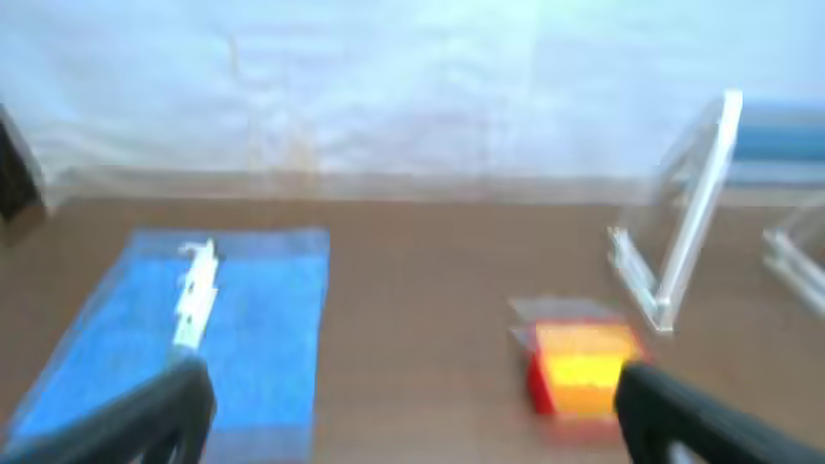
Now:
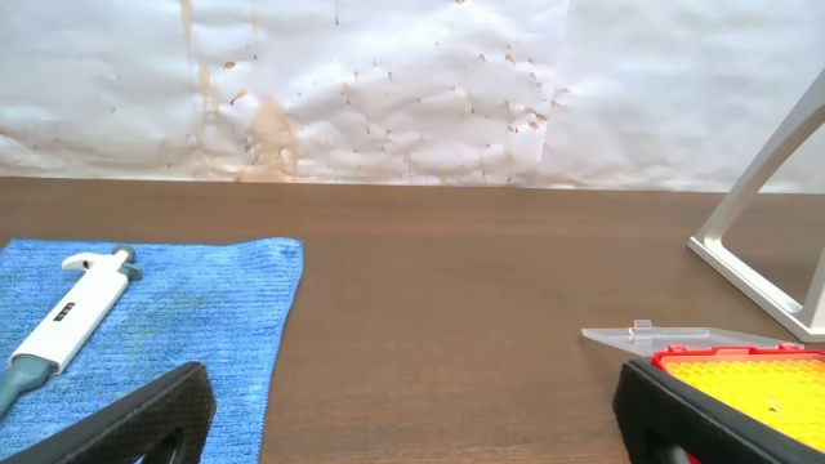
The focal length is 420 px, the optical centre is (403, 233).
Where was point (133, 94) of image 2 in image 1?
[194, 111]
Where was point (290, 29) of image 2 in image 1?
[313, 63]
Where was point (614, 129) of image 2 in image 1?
[564, 136]
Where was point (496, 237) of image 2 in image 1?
[463, 226]
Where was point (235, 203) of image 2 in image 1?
[274, 195]
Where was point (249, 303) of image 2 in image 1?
[297, 277]
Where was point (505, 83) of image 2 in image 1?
[479, 102]
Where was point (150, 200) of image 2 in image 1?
[212, 192]
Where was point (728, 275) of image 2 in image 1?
[618, 259]
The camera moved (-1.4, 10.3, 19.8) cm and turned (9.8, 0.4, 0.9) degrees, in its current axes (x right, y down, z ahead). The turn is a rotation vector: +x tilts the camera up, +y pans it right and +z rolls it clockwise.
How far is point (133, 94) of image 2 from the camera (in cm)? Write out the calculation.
In image 1: (194, 111)
Lens distortion: small
With the camera's turn undone = (194, 111) rotated by (-9.8, -0.4, -0.9) degrees = (196, 189)
Shift in y = 189 - 94 = 95 px
Pixels from centre = 189 - 233 = -44 px
Depth = (focal length · move down - pixels from centre · move ahead) / shift = (420 · 10.3 - (-44) · 19.8) / 95 = (4326 - (-871.2)) / 95 = 5197.2 / 95 = 54.7 cm
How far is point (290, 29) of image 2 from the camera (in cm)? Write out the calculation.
In image 1: (313, 63)
Lens distortion: small
With the camera's turn undone = (313, 63) rotated by (-9.8, -0.4, -0.9) degrees = (313, 143)
Shift in y = 143 - 29 = 114 px
Pixels from centre = 143 - 233 = -90 px
Depth = (focal length · move down - pixels from centre · move ahead) / shift = (420 · 10.3 - (-90) · 19.8) / 114 = (4326 - (-1782)) / 114 = 6108 / 114 = 53.6 cm
